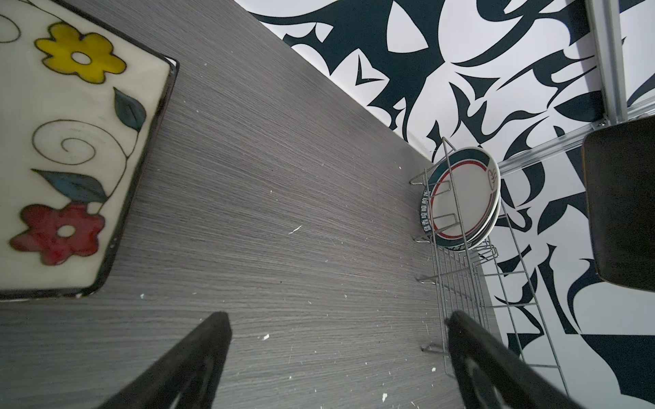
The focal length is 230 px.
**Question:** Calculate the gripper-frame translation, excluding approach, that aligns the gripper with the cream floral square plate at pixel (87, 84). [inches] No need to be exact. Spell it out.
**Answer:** eight inches left, then three inches up

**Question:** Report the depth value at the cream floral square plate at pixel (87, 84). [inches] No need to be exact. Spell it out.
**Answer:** seven inches

